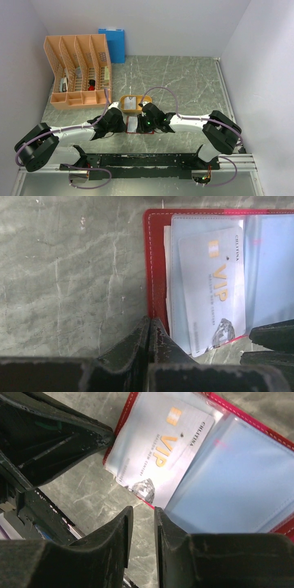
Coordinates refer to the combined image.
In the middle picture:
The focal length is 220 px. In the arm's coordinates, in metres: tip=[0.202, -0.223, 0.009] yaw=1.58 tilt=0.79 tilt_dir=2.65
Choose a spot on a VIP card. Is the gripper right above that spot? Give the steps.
VIP card: at (213, 291)
Going straight down, the gripper lands at: (148, 318)
Offset right in the image ≈ 0.044 m
Offset up in the image ≈ 0.019 m
Image right, in the arm's axes = (cos(yaw), sin(yaw)) = (cos(1.58), sin(1.58)) = (-0.009, 1.000)
Image up, in the arm's axes = (-sin(yaw), cos(yaw)) = (-1.000, -0.009)
Move = offset right × image right + offset up × image up = 0.044 × (-0.009, 1.000) + 0.019 × (-1.000, -0.009) = (-0.019, 0.044) m
New position = tip + move = (0.202, -0.223) + (-0.019, 0.044) = (0.183, -0.179) m
Distance to move = √((-0.019)² + 0.044²) = 0.048 m
Lined up (within 0.02 m)? 0.048 ≥ 0.02, so no
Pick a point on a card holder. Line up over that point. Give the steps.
Card holder: at (231, 272)
Going straight down, the gripper lands at: (148, 318)
Offset right in the image ≈ 0.060 m
Offset up in the image ≈ 0.030 m
Image right, in the arm's axes = (cos(yaw), sin(yaw)) = (cos(1.58), sin(1.58)) = (-0.009, 1.000)
Image up, in the arm's axes = (-sin(yaw), cos(yaw)) = (-1.000, -0.009)
Move = offset right × image right + offset up × image up = 0.060 × (-0.009, 1.000) + 0.030 × (-1.000, -0.009) = (-0.031, 0.060) m
New position = tip + move = (0.202, -0.223) + (-0.031, 0.060) = (0.171, -0.163) m
Distance to move = √((-0.031)² + 0.060²) = 0.068 m
Lined up to begin with (within 0.02 m)? 0.068 ≥ 0.02, so no
